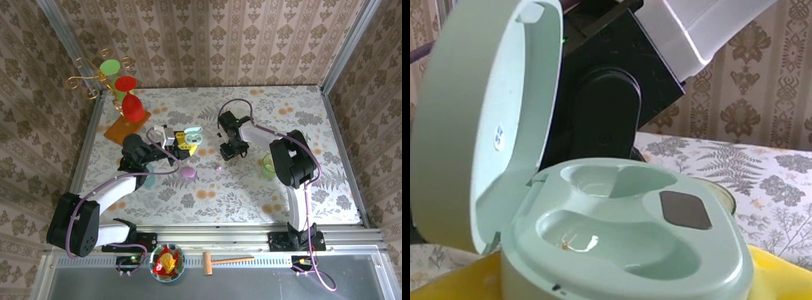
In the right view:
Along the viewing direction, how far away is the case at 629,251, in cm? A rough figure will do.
7 cm
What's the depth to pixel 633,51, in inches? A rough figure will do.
9 in
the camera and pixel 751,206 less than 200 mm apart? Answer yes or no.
no
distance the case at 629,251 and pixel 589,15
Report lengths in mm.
193 mm
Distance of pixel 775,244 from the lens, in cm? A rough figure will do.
50 cm
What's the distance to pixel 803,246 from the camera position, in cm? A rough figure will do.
50 cm
